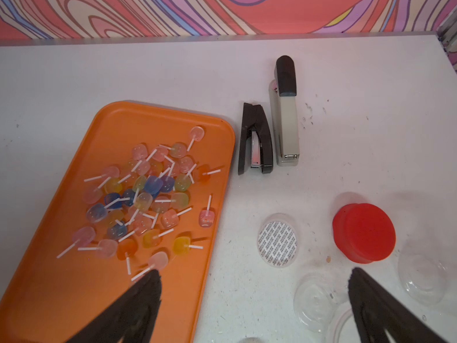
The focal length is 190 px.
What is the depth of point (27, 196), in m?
0.271
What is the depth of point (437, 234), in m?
0.273
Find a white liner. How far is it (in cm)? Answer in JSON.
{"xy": [277, 240], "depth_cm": 26.2}
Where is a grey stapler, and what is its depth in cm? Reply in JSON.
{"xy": [284, 110], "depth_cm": 27.8}
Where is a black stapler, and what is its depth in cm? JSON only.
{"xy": [254, 139], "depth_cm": 28.8}
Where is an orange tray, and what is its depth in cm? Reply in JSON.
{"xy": [48, 266], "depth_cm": 23.9}
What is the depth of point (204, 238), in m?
0.256
